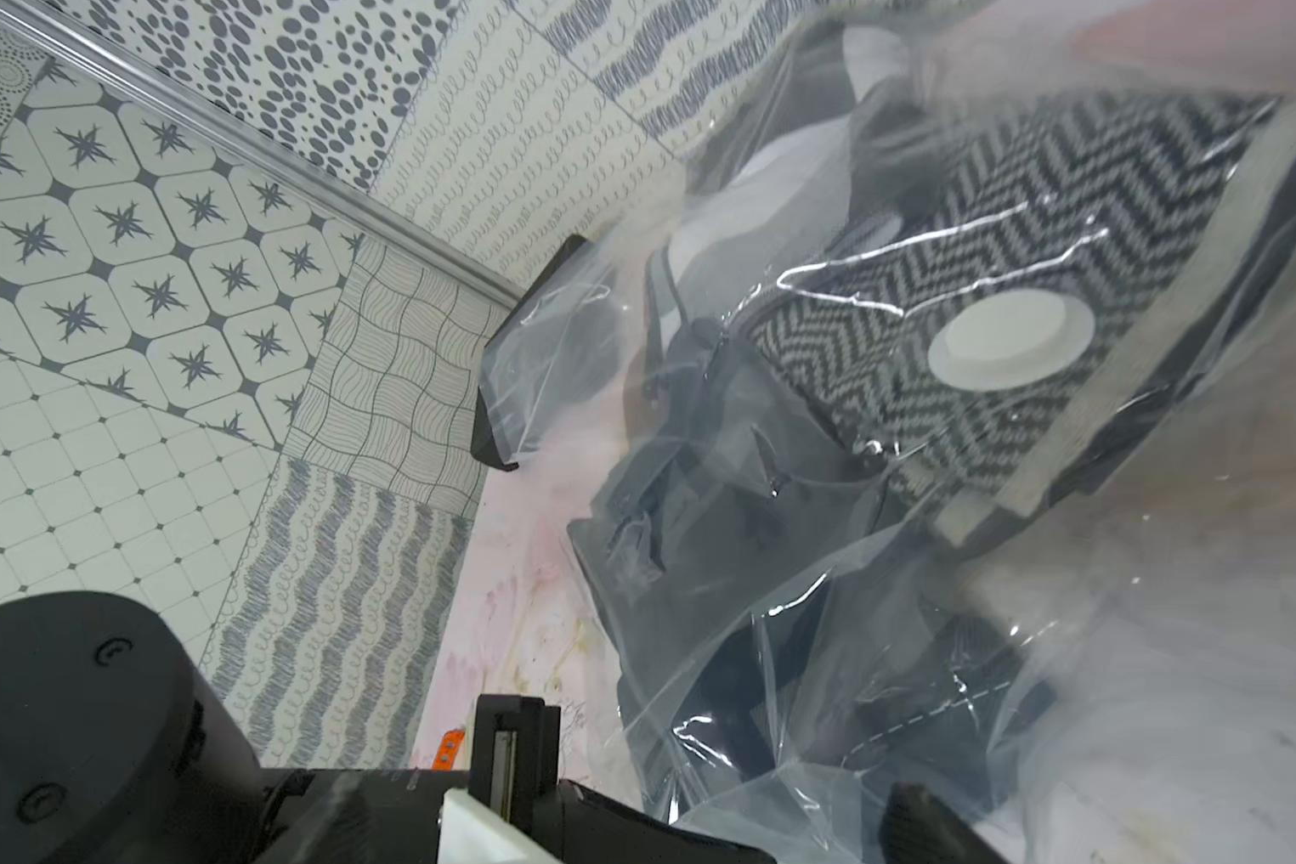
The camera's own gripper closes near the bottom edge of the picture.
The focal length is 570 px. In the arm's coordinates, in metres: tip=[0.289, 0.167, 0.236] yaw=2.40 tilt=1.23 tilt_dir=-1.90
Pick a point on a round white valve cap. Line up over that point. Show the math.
Round white valve cap: at (1013, 346)
Spot straight below the gripper: (1063, 862)
Error right in the picture ~ 0.060 m (measured in the arm's xy plane; from this camera angle, the point appears left of the landing spot)
Error up in the picture ~ 0.167 m
Picture right, in the arm's axes = (cos(yaw), sin(yaw)) = (cos(2.40), sin(2.40)) = (-0.737, 0.675)
Picture up, in the arm's axes = (-sin(yaw), cos(yaw)) = (-0.675, -0.737)
Move = error right * picture right + error up * picture up = 0.060 * (-0.737, 0.675) + 0.167 * (-0.675, -0.737) = (-0.157, -0.083) m
New position = tip + move = (0.289, 0.167) + (-0.157, -0.083) = (0.132, 0.084) m
Distance to move = sqrt((-0.157)**2 + (-0.083)**2) = 0.178 m
Lined up to begin with (within 0.02 m)? 0.178 >= 0.02, so no
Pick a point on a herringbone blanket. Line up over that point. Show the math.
Herringbone blanket: at (1004, 230)
Spot straight below the gripper: (1063, 862)
Error right in the picture ~ 0.077 m (measured in the arm's xy plane; from this camera angle, the point appears left of the landing spot)
Error up in the picture ~ 0.220 m
Picture right, in the arm's axes = (cos(yaw), sin(yaw)) = (cos(2.40), sin(2.40)) = (-0.737, 0.675)
Picture up, in the arm's axes = (-sin(yaw), cos(yaw)) = (-0.675, -0.737)
Move = error right * picture right + error up * picture up = 0.077 * (-0.737, 0.675) + 0.220 * (-0.675, -0.737) = (-0.205, -0.110) m
New position = tip + move = (0.289, 0.167) + (-0.205, -0.110) = (0.084, 0.057) m
Distance to move = sqrt((-0.205)**2 + (-0.110)**2) = 0.233 m
Lined up to begin with (within 0.02 m)? 0.233 >= 0.02, so no
